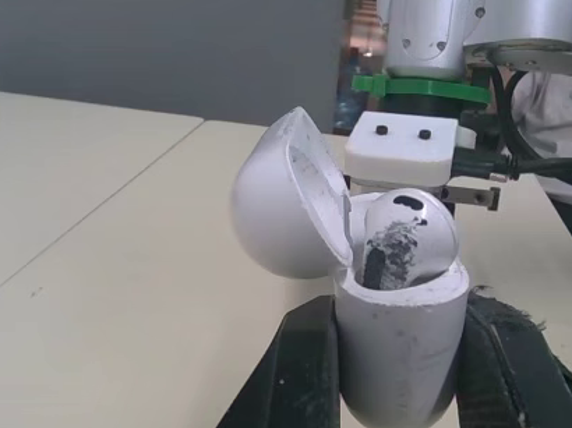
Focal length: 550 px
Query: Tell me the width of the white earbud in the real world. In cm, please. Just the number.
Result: 1.4
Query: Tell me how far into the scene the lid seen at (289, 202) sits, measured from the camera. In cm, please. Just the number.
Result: 7.9
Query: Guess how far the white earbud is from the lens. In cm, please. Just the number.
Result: 7.9
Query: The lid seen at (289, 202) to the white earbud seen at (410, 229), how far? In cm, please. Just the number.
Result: 1.8
